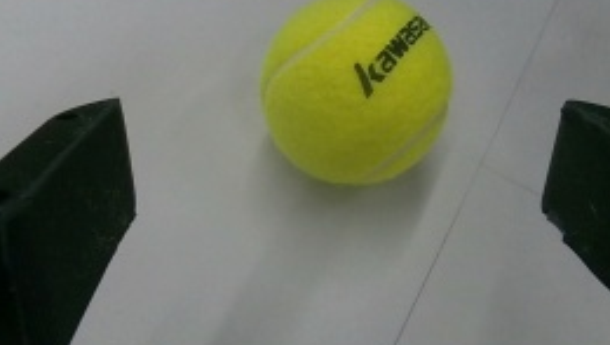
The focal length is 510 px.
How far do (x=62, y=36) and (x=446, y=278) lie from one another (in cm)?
18.8

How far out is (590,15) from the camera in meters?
0.274

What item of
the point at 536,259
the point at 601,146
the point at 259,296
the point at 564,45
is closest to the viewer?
the point at 601,146

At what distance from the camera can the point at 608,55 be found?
0.258 meters

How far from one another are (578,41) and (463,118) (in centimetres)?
9.2

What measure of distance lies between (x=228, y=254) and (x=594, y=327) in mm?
132

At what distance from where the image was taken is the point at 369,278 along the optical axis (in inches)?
7.05

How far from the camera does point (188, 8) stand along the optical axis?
239 mm

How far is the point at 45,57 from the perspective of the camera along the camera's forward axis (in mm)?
214

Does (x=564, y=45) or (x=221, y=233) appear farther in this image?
(x=564, y=45)

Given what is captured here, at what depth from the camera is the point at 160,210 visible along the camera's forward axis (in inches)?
7.20

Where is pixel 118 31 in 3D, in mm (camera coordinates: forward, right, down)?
(226, -83, -62)

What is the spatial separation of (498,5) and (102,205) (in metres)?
0.246

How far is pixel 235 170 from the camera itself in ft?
0.641

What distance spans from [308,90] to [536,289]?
112mm

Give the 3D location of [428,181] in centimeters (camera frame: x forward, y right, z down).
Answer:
(20.4, 4.9, 0.4)

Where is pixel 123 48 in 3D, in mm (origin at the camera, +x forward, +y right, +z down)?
(221, -79, -54)

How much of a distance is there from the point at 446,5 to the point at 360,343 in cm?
18.1

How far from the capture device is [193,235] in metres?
0.179

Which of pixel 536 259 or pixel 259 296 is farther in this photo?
pixel 536 259

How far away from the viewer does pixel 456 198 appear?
0.660ft

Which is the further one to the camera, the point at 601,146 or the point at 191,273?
the point at 191,273

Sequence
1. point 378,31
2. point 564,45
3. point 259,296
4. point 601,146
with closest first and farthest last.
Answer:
point 601,146, point 378,31, point 259,296, point 564,45
